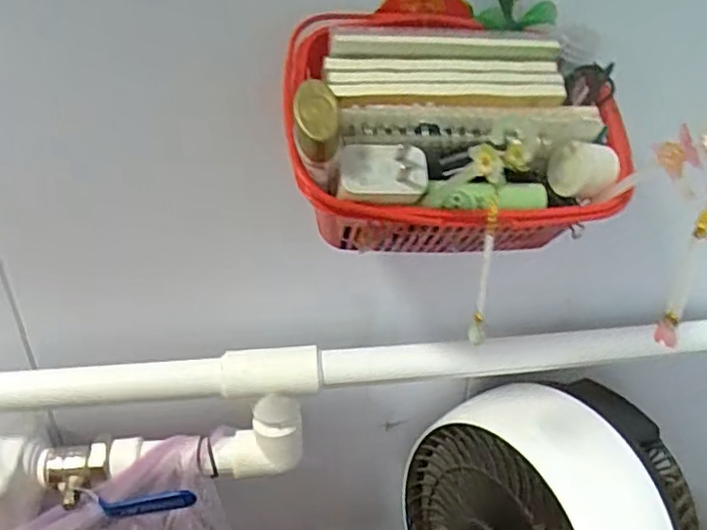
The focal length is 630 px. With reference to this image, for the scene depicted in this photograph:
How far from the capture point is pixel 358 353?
0.54 metres

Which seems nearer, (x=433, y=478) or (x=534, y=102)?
(x=534, y=102)

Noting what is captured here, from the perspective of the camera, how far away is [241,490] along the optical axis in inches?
25.91

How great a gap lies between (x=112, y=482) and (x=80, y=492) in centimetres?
2.5

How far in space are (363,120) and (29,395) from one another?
35.6 centimetres

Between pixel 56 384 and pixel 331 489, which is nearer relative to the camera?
pixel 56 384

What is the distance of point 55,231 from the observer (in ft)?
1.88

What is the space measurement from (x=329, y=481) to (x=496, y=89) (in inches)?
18.37

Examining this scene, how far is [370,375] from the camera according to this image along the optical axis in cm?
54.0

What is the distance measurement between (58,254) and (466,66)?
0.41 m

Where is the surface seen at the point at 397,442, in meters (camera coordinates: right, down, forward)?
(0.050, 0.199, 0.704)

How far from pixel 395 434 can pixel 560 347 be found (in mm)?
221

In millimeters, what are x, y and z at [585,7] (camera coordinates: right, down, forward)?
(149, -166, 397)

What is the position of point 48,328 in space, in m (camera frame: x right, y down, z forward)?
(-0.296, 0.061, 0.632)

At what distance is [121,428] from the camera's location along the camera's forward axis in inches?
22.09

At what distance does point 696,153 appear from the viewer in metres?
0.31

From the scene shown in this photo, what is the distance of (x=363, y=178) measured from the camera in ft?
1.17

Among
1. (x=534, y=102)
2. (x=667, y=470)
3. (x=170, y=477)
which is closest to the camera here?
(x=534, y=102)

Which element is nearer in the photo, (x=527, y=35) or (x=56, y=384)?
(x=527, y=35)

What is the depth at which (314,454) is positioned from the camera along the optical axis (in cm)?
64.1

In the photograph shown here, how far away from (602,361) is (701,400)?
0.671 ft

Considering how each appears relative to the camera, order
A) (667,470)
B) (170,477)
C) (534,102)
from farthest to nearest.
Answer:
(170,477)
(667,470)
(534,102)

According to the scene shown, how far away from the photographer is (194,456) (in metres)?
0.56
